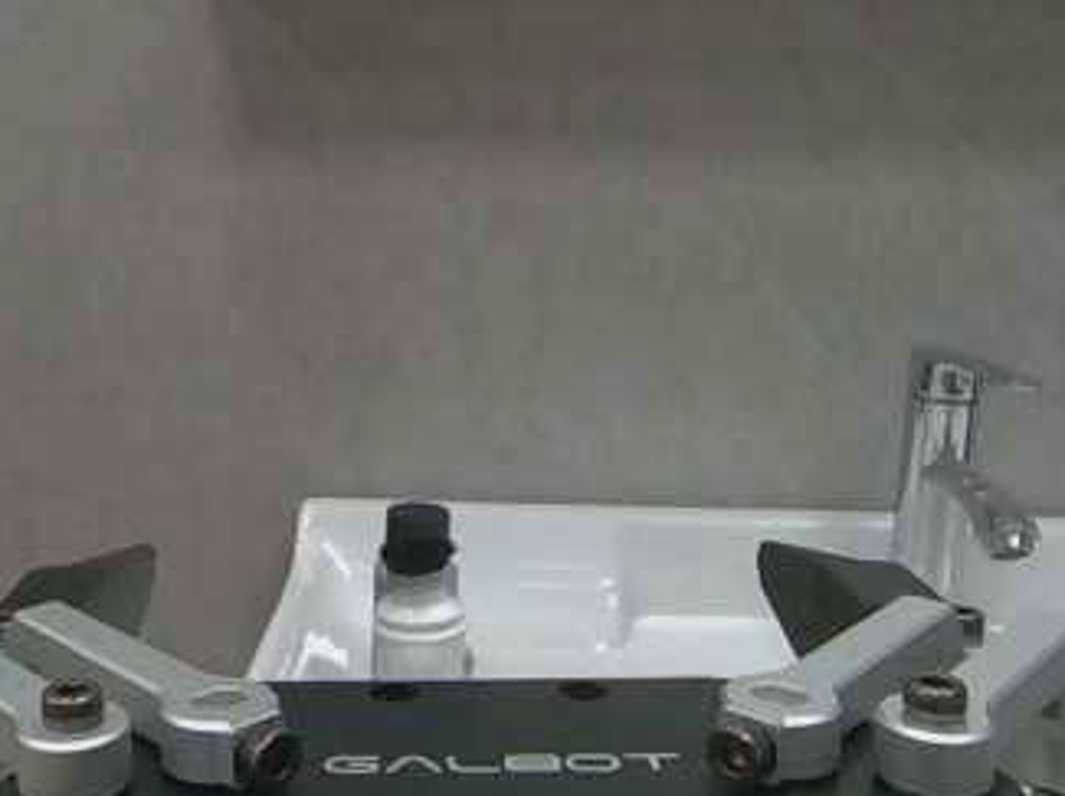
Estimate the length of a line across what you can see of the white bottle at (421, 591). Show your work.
True span ≈ 3.4 cm
Edges: (375, 591), (457, 591)
Span in the image = 457 - 375 = 82 px
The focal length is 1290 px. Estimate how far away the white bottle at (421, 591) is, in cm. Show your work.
Distance = focal length · true span / span in the image = 1290 · 3.4 / 82 = 53.5 cm
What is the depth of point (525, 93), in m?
0.84
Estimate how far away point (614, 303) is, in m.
0.85
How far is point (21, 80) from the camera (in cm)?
85.7
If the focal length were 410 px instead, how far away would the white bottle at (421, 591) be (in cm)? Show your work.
Distance = focal length · true span / span in the image = 410 · 3.4 / 82 = 17.0 cm
